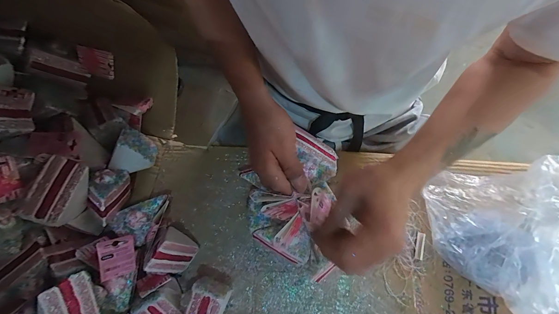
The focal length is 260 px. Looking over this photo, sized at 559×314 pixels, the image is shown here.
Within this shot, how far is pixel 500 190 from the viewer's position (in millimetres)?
421

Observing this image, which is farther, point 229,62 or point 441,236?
point 441,236

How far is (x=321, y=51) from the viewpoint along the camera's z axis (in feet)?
0.924

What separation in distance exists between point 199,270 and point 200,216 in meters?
0.090

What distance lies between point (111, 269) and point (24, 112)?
25.0 cm

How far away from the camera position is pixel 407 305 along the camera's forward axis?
42.0 cm

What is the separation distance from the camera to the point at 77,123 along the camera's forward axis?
0.415 metres

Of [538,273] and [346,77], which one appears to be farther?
[538,273]

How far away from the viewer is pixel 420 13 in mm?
202

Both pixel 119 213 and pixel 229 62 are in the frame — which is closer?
pixel 229 62

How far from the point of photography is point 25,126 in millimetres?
356

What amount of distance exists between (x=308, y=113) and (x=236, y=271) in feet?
0.987

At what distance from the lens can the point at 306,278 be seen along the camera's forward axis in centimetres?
43.2

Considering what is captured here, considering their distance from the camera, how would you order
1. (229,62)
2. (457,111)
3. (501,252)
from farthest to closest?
(501,252), (229,62), (457,111)

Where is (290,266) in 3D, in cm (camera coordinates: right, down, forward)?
(1.9, 18.5, 43.6)

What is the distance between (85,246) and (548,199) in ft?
2.280

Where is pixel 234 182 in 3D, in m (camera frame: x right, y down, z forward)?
(-0.082, 0.046, 0.472)

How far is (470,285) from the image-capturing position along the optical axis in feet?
1.414

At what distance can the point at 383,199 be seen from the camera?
270 mm

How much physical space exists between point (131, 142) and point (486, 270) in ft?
1.974

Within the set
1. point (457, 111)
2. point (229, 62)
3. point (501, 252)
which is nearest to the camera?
point (457, 111)

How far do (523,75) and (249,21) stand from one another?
32.2cm

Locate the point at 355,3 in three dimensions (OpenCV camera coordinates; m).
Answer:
(0.062, -0.126, 0.211)
